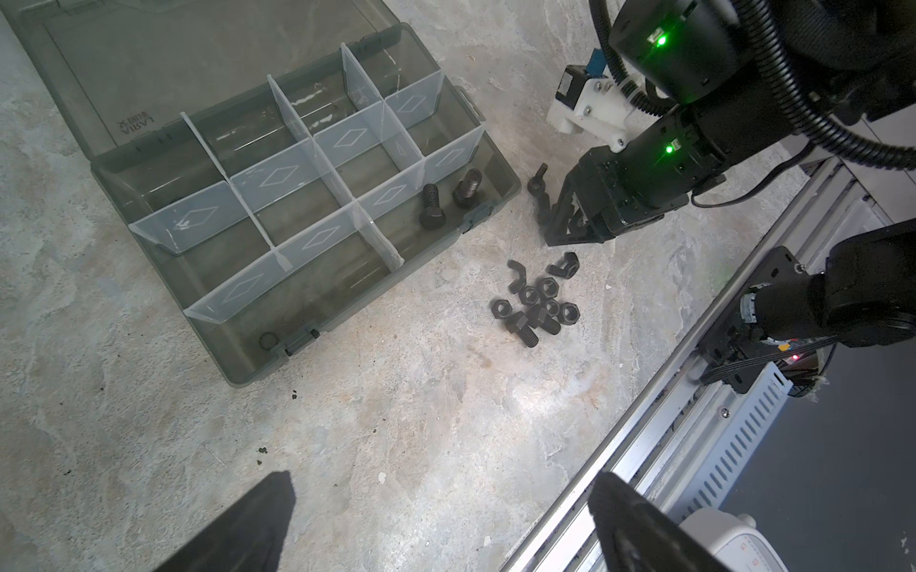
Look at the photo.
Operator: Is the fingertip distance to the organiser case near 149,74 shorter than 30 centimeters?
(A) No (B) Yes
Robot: A
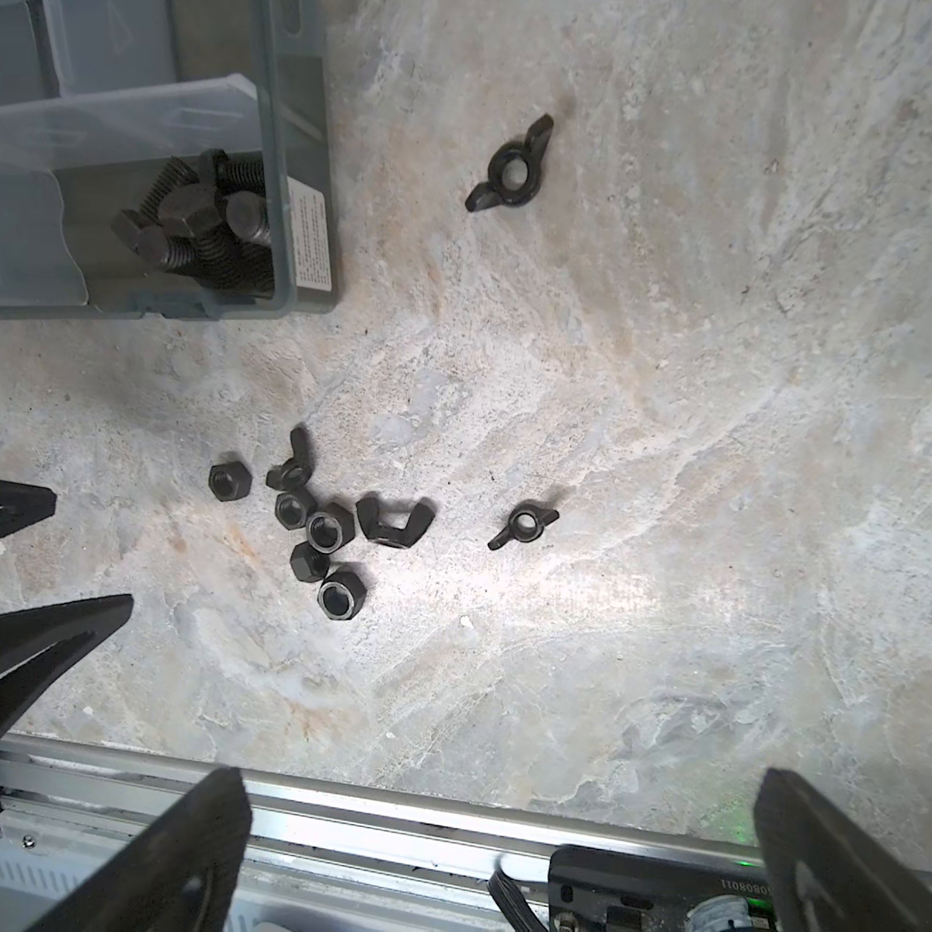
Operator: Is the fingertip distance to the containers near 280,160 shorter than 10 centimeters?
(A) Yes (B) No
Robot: B
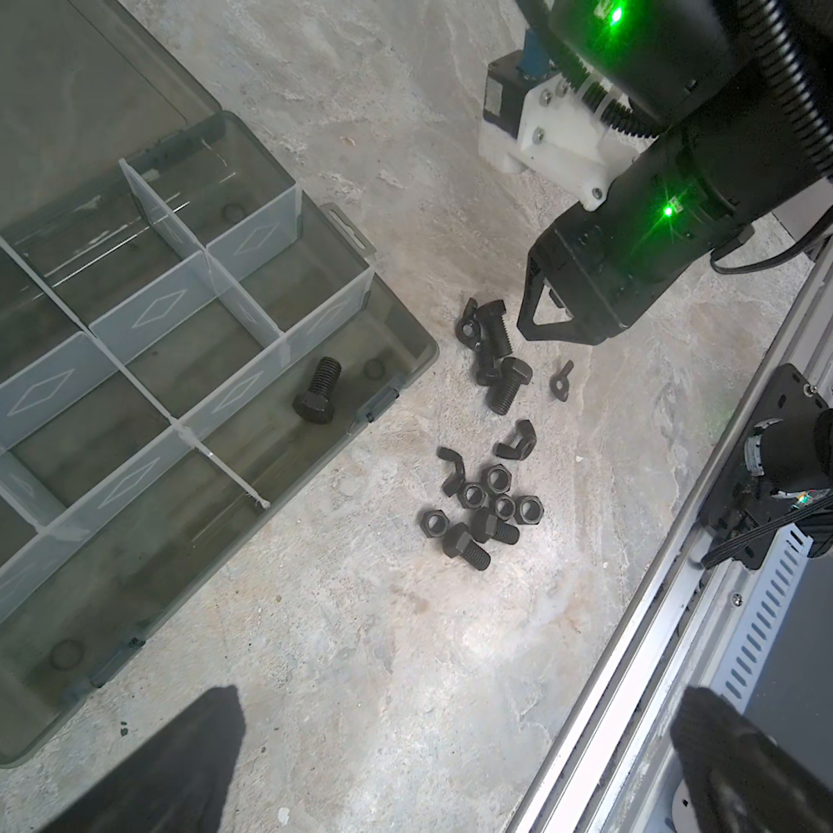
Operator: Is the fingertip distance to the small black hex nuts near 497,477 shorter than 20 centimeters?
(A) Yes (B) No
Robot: B
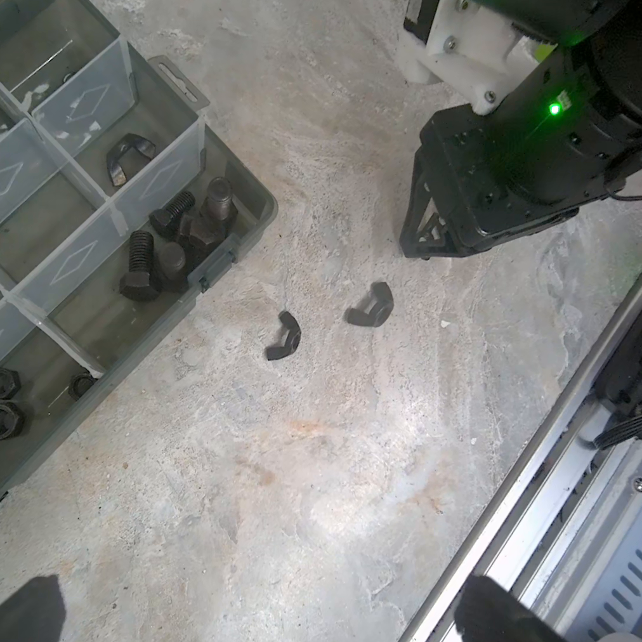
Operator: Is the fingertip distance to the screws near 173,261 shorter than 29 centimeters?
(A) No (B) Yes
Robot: B
